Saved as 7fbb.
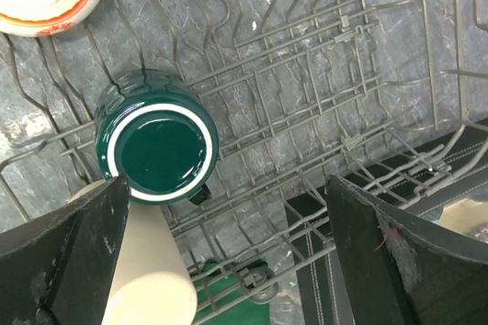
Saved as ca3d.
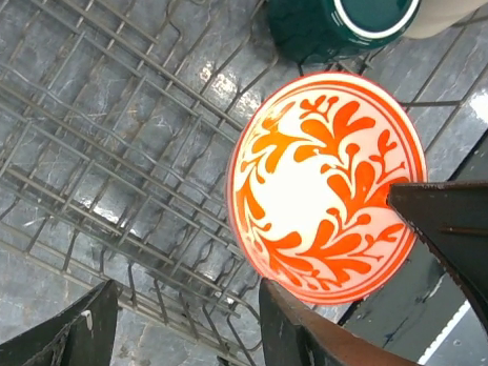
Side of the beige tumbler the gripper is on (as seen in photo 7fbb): right
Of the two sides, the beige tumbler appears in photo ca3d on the right.
